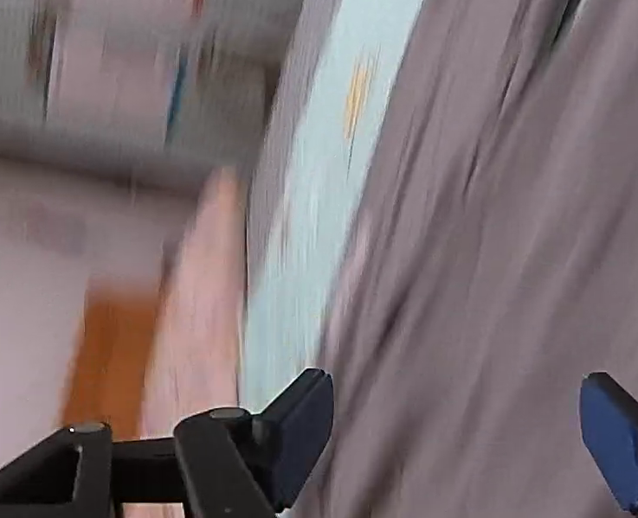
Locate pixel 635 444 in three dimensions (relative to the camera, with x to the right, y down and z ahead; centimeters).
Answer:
(4.9, 3.0, 9.1)

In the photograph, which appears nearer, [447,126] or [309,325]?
[447,126]

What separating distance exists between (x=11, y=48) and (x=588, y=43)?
2889 millimetres

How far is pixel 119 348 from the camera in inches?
84.79

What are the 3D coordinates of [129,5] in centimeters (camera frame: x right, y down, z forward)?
(-82.7, -102.2, 246.4)

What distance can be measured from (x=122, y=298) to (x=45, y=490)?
2.35m

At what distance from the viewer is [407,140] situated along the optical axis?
402 millimetres

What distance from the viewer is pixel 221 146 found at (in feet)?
9.40

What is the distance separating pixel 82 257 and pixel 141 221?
0.38 metres

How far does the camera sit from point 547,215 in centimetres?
21.4

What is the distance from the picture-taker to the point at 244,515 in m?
0.07

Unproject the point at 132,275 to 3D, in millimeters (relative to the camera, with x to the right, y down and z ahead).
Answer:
(-804, 73, 2682)

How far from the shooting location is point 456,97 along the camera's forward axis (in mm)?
324

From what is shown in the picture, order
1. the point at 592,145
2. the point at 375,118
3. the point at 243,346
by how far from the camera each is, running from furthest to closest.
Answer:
1. the point at 243,346
2. the point at 375,118
3. the point at 592,145

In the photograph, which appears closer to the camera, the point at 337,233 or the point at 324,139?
the point at 337,233

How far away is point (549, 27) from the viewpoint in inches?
9.56

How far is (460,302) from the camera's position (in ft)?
0.90

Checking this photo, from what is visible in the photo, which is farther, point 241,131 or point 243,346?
point 241,131

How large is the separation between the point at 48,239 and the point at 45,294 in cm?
34.0

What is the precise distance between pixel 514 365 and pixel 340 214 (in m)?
0.39

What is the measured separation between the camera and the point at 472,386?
251 millimetres

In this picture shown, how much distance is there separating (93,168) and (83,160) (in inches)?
3.58

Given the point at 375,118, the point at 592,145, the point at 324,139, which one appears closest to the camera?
the point at 592,145
